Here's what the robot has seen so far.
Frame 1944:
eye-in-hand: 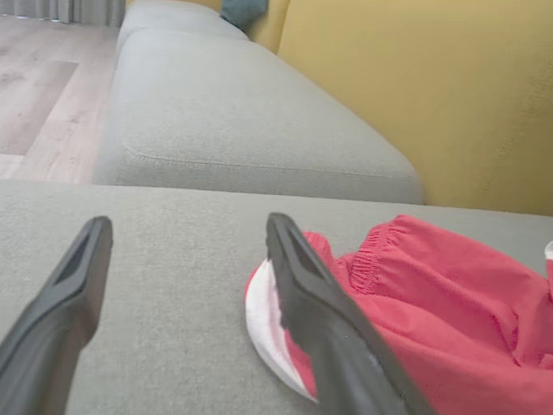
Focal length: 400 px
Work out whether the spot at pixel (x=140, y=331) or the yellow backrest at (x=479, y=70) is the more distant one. yellow backrest at (x=479, y=70)
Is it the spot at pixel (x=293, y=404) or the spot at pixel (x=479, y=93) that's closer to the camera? spot at pixel (x=293, y=404)
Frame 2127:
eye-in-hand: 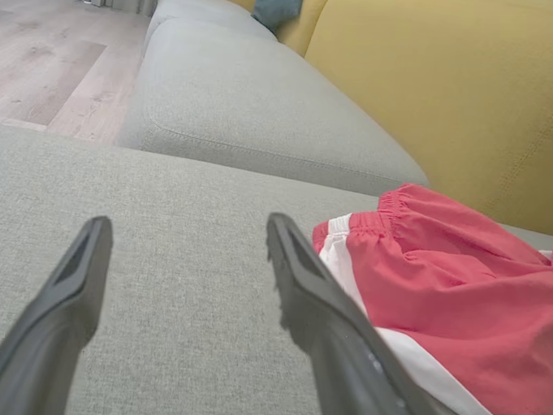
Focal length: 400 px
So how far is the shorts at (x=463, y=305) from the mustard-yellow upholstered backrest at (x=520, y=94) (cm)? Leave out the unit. 55.4
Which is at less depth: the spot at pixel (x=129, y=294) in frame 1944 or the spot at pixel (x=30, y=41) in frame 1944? spot at pixel (x=129, y=294) in frame 1944
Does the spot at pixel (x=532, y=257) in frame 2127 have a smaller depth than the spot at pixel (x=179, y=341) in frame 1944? no
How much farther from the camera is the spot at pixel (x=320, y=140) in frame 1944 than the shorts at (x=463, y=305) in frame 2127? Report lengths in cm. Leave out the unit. 42.4
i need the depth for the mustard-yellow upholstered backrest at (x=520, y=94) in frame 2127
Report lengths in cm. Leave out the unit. 71.1
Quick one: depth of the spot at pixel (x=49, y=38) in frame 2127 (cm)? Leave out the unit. 189.6
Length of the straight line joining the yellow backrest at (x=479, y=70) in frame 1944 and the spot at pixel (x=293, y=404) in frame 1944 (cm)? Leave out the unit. 66.3
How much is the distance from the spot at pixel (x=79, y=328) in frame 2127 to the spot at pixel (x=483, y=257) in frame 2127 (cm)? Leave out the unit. 38.3
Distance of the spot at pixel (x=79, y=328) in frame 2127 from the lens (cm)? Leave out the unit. 7.5
